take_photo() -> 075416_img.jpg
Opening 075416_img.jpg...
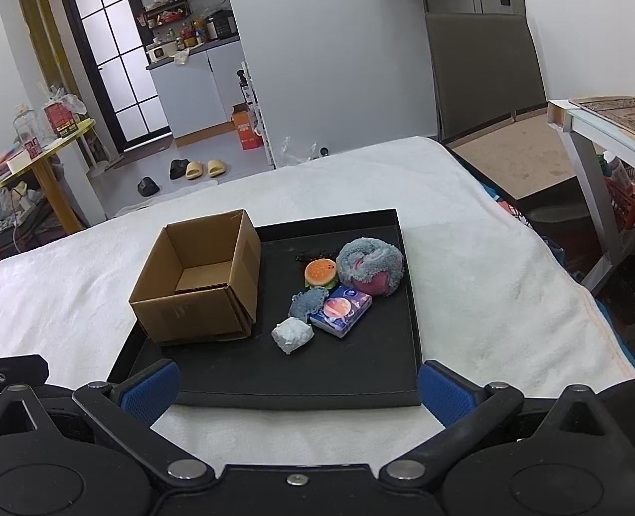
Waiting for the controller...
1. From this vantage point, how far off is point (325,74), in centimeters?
153.9 cm.
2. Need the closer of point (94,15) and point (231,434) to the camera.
Point (231,434).
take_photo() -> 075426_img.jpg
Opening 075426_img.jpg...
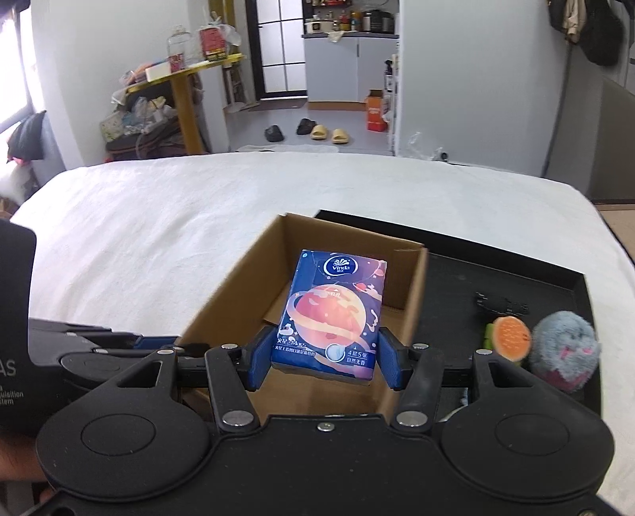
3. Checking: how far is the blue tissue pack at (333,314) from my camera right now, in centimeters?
12.3 cm.
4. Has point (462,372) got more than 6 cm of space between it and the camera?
Yes.
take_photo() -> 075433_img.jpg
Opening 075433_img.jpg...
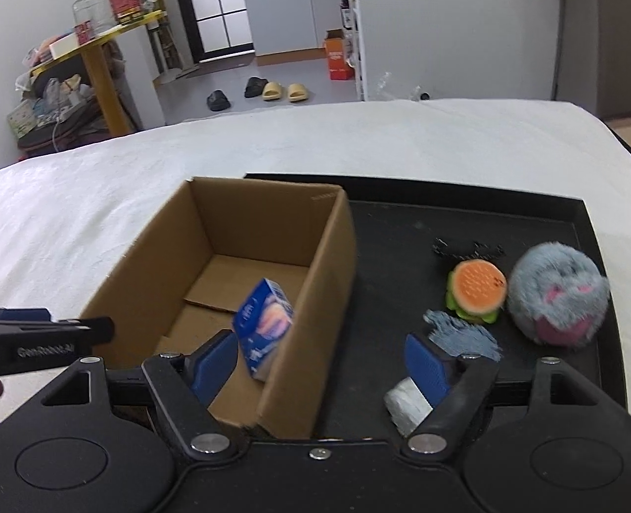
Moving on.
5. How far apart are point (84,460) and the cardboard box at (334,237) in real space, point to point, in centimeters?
20.0 cm.
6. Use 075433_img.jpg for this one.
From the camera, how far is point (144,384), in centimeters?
8.1 cm.
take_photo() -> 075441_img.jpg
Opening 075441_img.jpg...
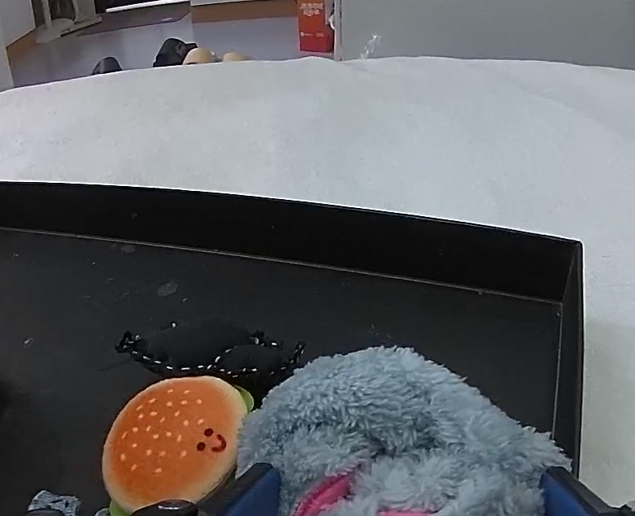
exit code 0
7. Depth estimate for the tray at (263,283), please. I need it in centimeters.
26.7 cm.
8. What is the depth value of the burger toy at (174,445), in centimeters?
16.7 cm.
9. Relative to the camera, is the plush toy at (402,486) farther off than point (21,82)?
No.
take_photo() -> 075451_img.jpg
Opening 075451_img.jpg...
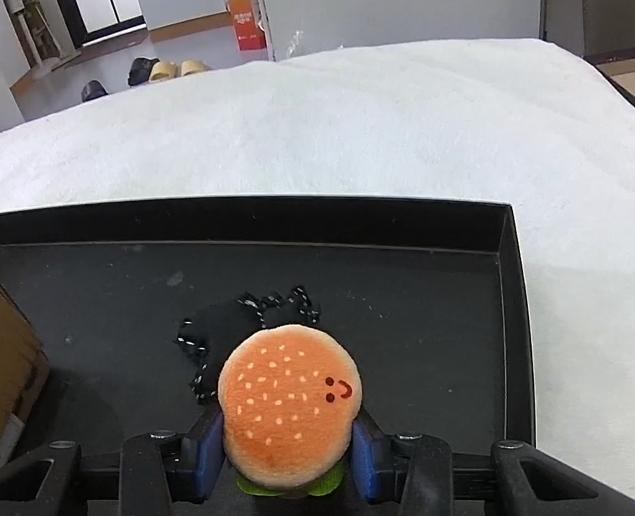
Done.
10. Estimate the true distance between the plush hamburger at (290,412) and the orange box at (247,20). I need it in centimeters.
194.1 cm.
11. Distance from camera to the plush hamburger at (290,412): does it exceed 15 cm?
No.
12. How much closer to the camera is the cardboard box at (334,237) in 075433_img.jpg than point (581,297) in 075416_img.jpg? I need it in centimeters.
15.0 cm.
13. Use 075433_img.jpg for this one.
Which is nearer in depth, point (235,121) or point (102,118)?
Point (235,121).
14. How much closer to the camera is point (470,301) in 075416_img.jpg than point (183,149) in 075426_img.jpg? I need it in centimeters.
81.2 cm.
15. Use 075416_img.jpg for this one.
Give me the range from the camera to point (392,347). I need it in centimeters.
41.4 cm.
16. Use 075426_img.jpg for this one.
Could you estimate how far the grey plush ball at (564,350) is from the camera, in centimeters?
19.9 cm.
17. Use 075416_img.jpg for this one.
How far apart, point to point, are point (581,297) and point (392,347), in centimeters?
25.8 cm.
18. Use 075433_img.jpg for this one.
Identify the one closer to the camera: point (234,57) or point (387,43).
Point (387,43).
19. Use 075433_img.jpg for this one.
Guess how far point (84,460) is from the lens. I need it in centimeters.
4.5 cm.
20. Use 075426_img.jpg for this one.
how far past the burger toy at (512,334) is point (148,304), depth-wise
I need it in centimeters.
9.0 cm.
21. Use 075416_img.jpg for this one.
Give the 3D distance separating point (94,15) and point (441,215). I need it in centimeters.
330.5 cm.
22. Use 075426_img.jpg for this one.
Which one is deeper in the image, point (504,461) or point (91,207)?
Point (91,207).
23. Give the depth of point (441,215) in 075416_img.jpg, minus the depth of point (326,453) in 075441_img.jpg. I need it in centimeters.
46.9 cm.
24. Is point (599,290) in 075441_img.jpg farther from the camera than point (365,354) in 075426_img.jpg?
Yes.
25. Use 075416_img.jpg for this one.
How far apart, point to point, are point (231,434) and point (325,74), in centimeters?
156.5 cm.
